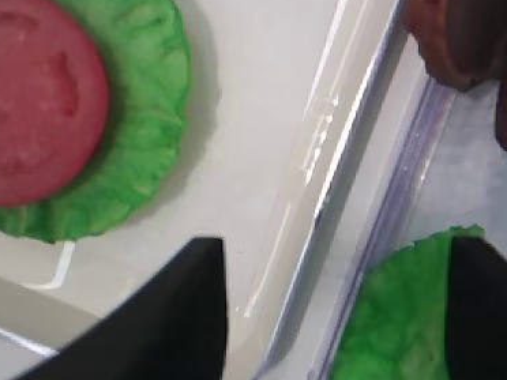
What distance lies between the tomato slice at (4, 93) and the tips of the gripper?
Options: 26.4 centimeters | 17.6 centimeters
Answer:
17.6 centimeters
